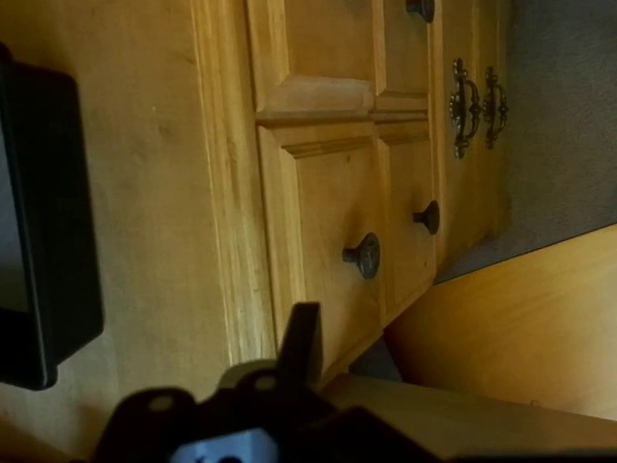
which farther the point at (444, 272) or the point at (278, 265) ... The point at (444, 272)
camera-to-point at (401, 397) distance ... 0.41 m
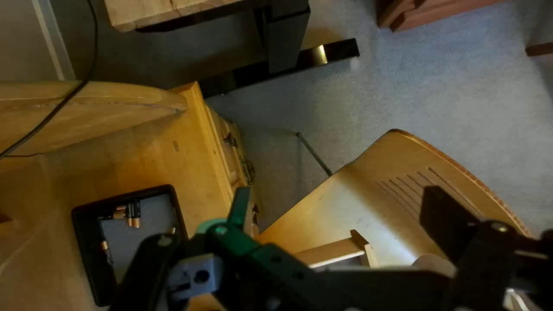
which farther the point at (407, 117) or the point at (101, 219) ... The point at (407, 117)
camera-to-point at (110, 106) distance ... 0.42 m
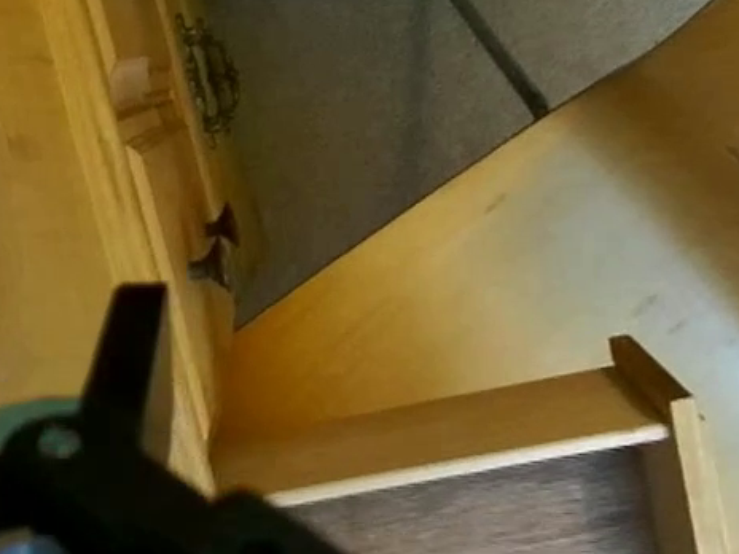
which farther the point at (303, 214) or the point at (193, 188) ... The point at (303, 214)
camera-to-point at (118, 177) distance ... 0.49 m
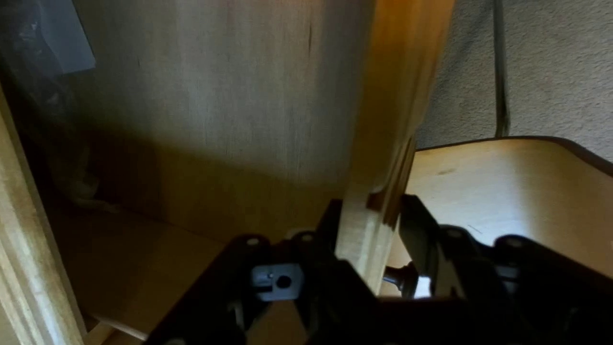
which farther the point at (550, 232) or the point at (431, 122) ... The point at (431, 122)
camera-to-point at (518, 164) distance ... 0.41 m
